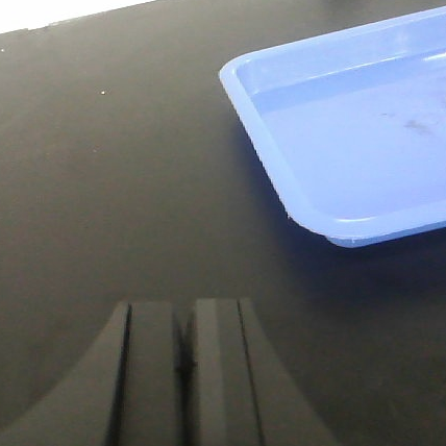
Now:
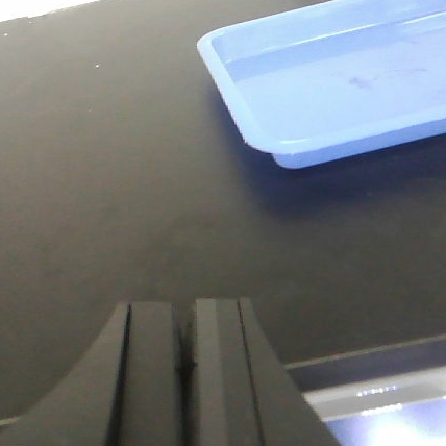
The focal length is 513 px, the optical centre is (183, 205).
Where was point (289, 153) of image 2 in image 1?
[349, 238]
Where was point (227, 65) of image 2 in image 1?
[254, 97]
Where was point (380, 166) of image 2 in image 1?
out of view
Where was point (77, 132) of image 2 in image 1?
[78, 180]
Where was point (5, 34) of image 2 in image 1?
[2, 50]
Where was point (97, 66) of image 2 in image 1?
[103, 92]
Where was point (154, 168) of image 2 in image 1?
[170, 235]
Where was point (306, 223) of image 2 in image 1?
[373, 333]
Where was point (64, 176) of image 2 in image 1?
[60, 241]
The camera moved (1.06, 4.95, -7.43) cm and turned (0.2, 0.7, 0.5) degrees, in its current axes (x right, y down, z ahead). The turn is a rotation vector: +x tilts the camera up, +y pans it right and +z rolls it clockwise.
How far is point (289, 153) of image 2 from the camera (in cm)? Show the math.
Same point in image 1: (349, 238)
Lens distortion: small
With the camera's turn undone = (349, 238) rotated by (-0.2, -0.7, -0.5) degrees = (342, 238)
Parallax in y = 238 − 153 = 85 px
Pixels from centre = 238 − 205 = 33 px
Depth = (focal length × move down − pixels from centre × move ahead) ÷ parallax = (513 × 4.95 − 33 × (-7.43)) ÷ 85 = (2539.35 − (-245.19)) ÷ 85 = 2784.54 ÷ 85 = 32.8 cm
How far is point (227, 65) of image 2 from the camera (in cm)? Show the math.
Same point in image 1: (254, 97)
Lens distortion: small
With the camera's turn undone = (254, 97) rotated by (-0.2, -0.7, -0.5) degrees = (247, 98)
Parallax in y = 98 − 65 = 33 px
Pixels from centre = 98 − 205 = -107 px
Depth = (focal length × move down − pixels from centre × move ahead) ÷ parallax = (513 × 4.95 − (-107) × (-7.43)) ÷ 33 = (2539.35 − 795.01) ÷ 33 = 1744.34 ÷ 33 = 52.9 cm
